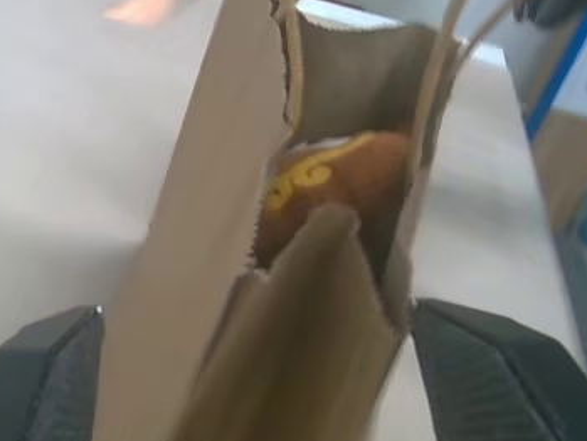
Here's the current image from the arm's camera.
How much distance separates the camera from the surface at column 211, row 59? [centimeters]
22.3 cm
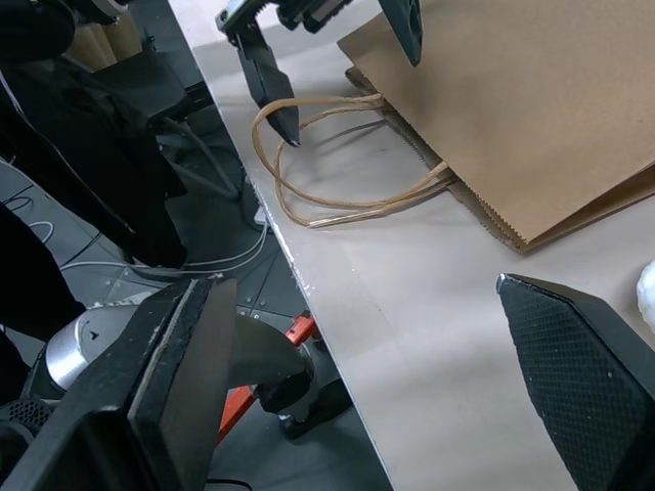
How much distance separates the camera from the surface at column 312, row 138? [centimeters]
28.4 cm
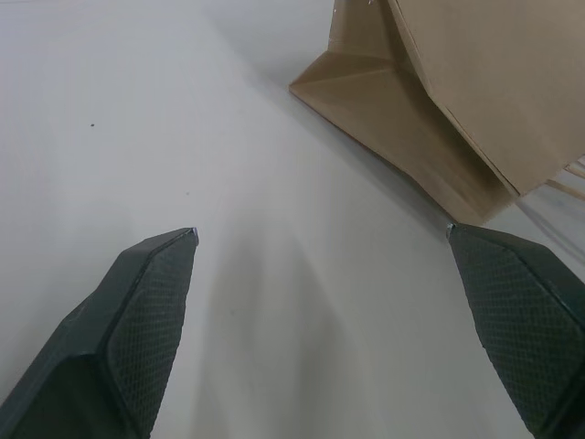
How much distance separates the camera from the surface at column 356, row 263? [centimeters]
15.5 cm
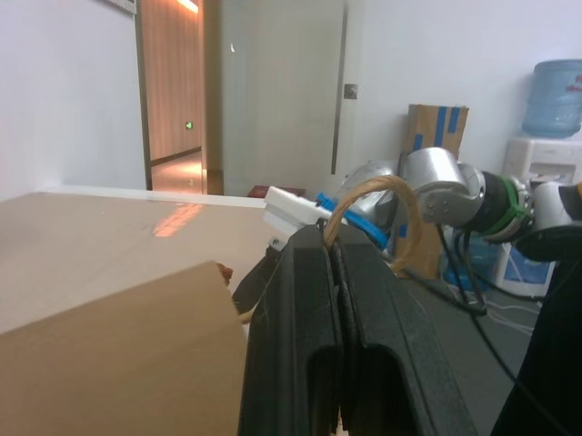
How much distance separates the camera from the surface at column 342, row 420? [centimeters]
6.6 cm
